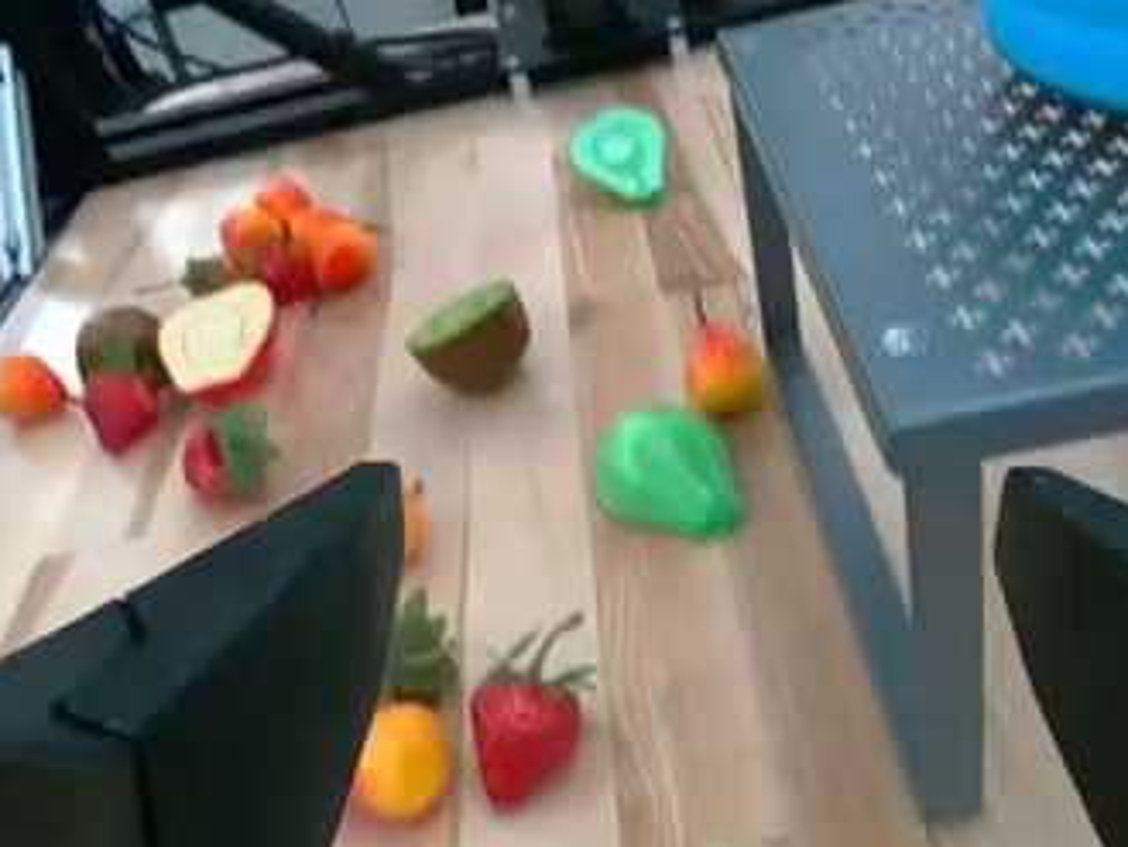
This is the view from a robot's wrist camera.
If the robot picked up the orange fruit at (x=402, y=776), which horizontal direction would it need to carry it to reach the green fruit at (x=615, y=149)? -> right
Looking at this image, is the green fruit at (x=615, y=149) too wide for a gripper whose fingers open to 0.094 m? True or false? -> False
The orange fruit at (x=402, y=776) is where the green fruit at (x=615, y=149) needs to go. Does it have to move closer to the camera or farther from the camera? -> closer
vertically in the picture, does the green fruit at (x=615, y=149) go down or up to reach the orange fruit at (x=402, y=776)? -> down
